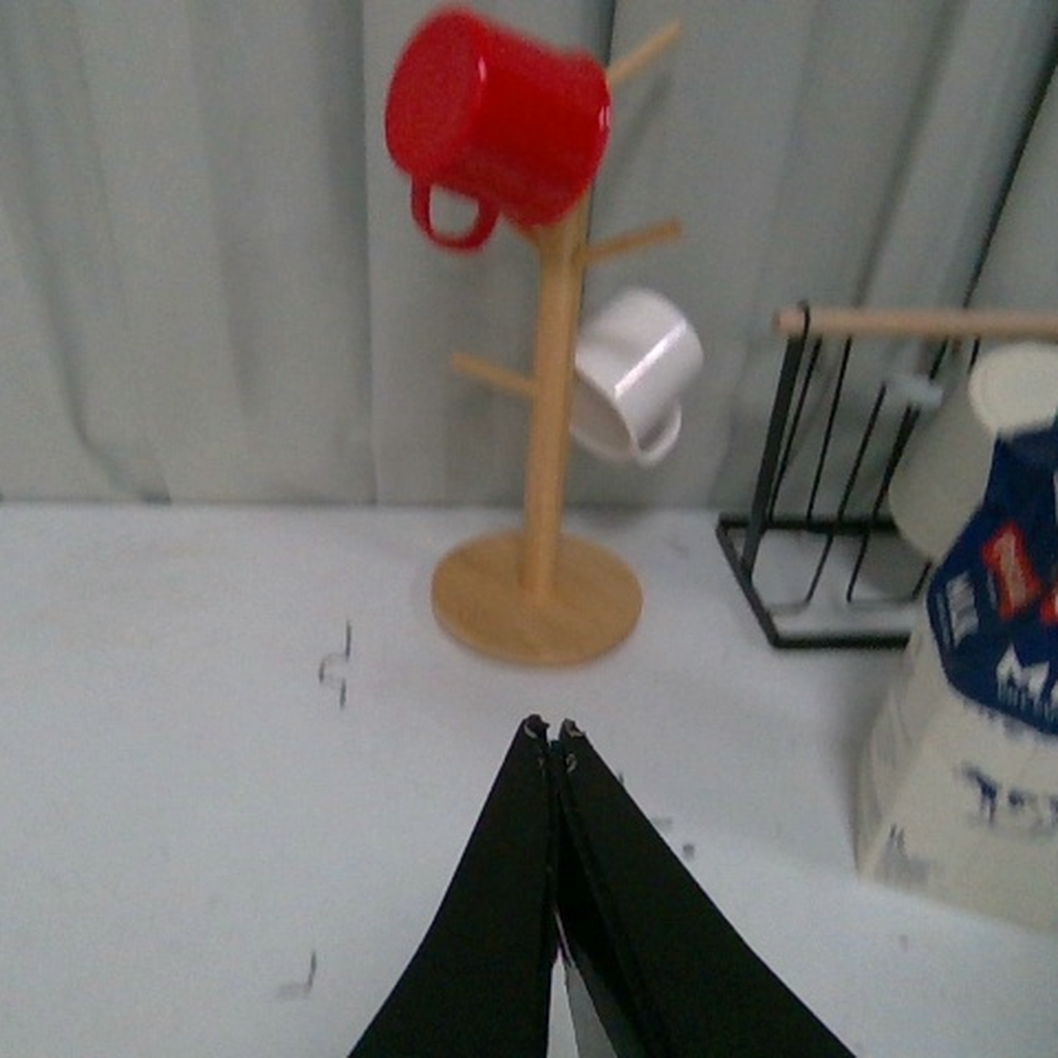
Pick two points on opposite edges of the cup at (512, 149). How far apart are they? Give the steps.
True span ≈ 9.0 cm
Endpoints: (387, 104), (591, 177)
Apparent span = √((591 − 387)² + (177 − 104)²) = 217 px
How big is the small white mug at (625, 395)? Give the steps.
True span ≈ 9.5 cm
Endpoints: (605, 459), (658, 293)
Apparent span = √((658 − 605)² + (459 − 293)²) = 174 px
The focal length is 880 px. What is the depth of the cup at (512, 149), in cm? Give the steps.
Distance = focal length × true span / apparent span = 880 × 9.0 / 217 = 36.5 cm
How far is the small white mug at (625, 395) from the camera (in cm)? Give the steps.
Distance = focal length × true span / apparent span = 880 × 9.5 / 174 = 48.0 cm
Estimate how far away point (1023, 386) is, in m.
0.42
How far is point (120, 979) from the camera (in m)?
0.34
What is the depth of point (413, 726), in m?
0.45
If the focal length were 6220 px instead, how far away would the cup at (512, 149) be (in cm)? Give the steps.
Distance = focal length × true span / apparent span = 6220 × 9.0 / 217 = 258.0 cm
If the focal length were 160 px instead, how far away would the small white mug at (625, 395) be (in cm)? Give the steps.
Distance = focal length × true span / apparent span = 160 × 9.5 / 174 = 8.7 cm
